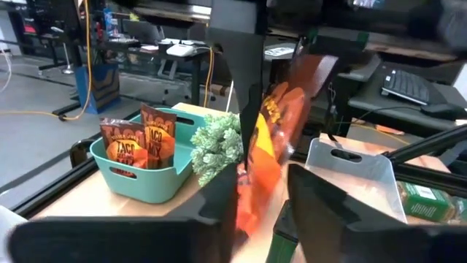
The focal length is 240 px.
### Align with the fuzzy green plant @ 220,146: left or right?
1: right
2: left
2

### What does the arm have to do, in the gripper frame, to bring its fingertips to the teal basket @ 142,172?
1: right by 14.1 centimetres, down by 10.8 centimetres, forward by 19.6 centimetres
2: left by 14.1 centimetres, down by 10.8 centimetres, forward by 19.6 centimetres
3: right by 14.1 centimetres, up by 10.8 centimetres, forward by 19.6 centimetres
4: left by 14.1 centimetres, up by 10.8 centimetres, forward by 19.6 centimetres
2

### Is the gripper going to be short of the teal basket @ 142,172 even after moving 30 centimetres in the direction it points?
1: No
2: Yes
1

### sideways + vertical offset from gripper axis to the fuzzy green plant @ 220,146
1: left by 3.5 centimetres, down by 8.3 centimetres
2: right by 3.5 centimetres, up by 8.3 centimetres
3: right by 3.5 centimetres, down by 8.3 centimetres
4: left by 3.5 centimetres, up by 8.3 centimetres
1

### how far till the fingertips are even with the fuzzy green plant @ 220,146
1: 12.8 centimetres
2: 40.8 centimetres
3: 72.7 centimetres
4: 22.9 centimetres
4

